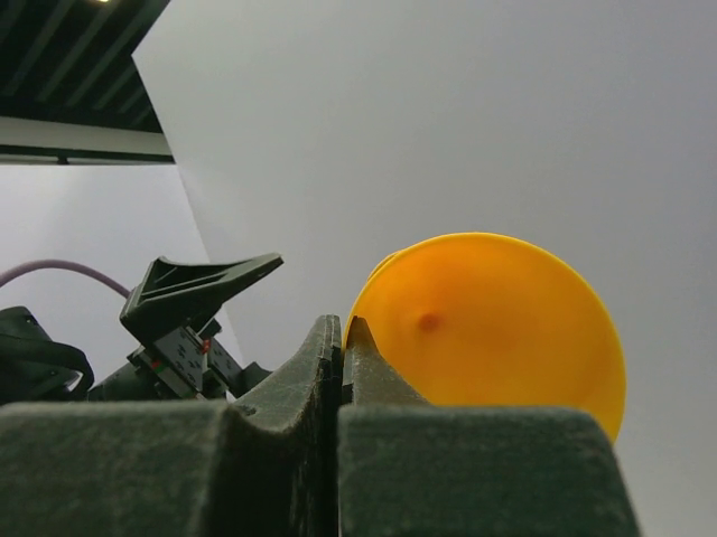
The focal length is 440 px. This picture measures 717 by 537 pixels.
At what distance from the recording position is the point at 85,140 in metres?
2.379

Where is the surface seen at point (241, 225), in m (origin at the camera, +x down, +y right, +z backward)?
(-0.095, -0.246, -0.896)

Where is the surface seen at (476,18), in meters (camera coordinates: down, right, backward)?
(-0.327, 0.148, -0.561)

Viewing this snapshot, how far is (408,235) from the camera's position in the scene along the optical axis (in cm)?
68.5

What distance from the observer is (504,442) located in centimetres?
3.1

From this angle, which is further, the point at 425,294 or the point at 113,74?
the point at 113,74

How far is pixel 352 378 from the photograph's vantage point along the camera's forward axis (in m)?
0.090

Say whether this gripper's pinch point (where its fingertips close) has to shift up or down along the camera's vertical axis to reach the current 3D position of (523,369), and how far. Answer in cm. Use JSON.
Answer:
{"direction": "down", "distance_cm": 2.0}

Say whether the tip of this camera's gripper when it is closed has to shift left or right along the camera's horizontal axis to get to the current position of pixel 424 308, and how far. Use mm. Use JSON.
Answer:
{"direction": "right", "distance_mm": 31}

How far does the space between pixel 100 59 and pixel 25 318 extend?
2356 millimetres

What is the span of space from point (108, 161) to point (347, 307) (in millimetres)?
2289

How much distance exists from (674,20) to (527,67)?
0.153m

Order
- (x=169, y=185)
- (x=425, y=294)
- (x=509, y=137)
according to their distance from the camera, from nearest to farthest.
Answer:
(x=425, y=294)
(x=509, y=137)
(x=169, y=185)

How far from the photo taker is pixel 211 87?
861 mm

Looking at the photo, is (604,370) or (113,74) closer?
(604,370)

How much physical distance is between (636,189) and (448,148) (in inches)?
9.49

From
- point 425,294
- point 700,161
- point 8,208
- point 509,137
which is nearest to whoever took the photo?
point 425,294

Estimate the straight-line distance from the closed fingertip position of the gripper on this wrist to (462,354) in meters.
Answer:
0.062

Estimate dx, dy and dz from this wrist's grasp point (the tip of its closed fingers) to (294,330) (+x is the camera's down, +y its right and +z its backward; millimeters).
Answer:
(97, -129, -725)

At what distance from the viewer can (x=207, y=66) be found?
2.793 ft

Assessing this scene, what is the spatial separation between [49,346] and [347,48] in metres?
0.585

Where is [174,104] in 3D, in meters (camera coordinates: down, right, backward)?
(-0.359, -0.403, -0.934)

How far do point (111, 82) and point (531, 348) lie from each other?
271.1cm

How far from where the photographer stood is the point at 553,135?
0.543 meters

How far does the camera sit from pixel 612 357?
148mm

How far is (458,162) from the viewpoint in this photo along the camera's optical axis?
0.614 metres

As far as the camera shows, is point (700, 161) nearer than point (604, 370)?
No
